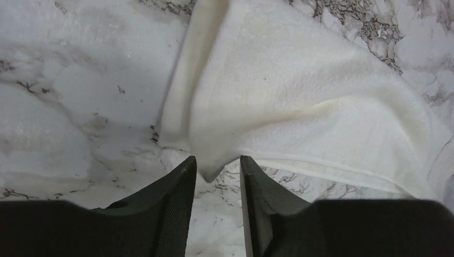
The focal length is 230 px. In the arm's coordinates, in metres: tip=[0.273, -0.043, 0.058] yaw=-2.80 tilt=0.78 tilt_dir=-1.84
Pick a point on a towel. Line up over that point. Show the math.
Towel: at (284, 96)
Spot straight below the gripper: (193, 143)
Gap right in the picture ≈ 0.086 m
Gap up in the picture ≈ 0.032 m
Picture right, in the arm's axes = (cos(yaw), sin(yaw)) = (cos(-2.80), sin(-2.80)) = (-0.942, -0.335)
Picture up, in the arm's axes = (-sin(yaw), cos(yaw)) = (0.335, -0.942)
Move = gap right * picture right + gap up * picture up = 0.086 * (-0.942, -0.335) + 0.032 * (0.335, -0.942) = (-0.070, -0.059) m
Target = tip + move = (0.273, -0.043) + (-0.070, -0.059) = (0.203, -0.102) m
Length of the move = sqrt((-0.070)^2 + (-0.059)^2) = 0.092 m
Already lined up (within 0.02 m)? 0.092 >= 0.02, so no
